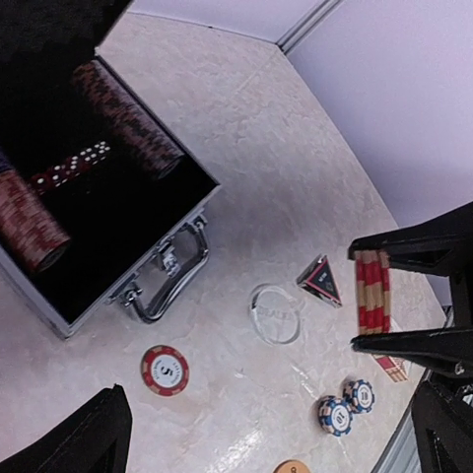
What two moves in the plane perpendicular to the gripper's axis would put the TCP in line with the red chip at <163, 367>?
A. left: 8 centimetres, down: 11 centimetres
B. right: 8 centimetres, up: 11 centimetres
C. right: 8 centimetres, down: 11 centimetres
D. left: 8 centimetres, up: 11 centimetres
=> A.
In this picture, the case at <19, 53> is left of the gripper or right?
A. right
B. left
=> B.
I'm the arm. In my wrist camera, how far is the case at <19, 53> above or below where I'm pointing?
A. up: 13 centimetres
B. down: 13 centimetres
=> A.
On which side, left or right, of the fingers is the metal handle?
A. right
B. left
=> B.
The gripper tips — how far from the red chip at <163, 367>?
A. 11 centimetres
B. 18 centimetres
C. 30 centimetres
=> B.
